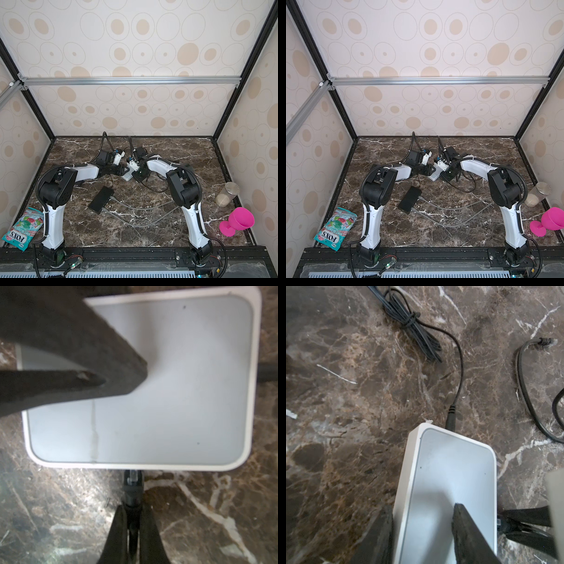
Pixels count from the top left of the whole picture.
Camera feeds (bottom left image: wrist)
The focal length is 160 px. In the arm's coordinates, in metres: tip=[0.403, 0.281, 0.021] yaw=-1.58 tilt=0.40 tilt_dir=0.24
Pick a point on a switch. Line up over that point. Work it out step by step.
Switch: pixel (176, 394)
Spot straight below the gripper: (132, 512)
Error right in the image ≈ 0.021 m
Error up in the image ≈ 0.064 m
Image right, in the arm's axes = (cos(yaw), sin(yaw)) = (cos(-1.58), sin(-1.58)) = (-0.009, -1.000)
Image up, in the arm's axes = (-sin(yaw), cos(yaw)) = (1.000, -0.009)
Move = error right × image right + error up × image up = 0.021 × (-0.009, -1.000) + 0.064 × (1.000, -0.009) = (0.064, -0.022) m
New position = tip + move = (0.403, 0.281) + (0.064, -0.022) = (0.467, 0.259) m
Length of the move = √(0.064² + (-0.022)²) = 0.068 m
Lined up already (within 0.02 m)? 0.068 ≥ 0.02, so no
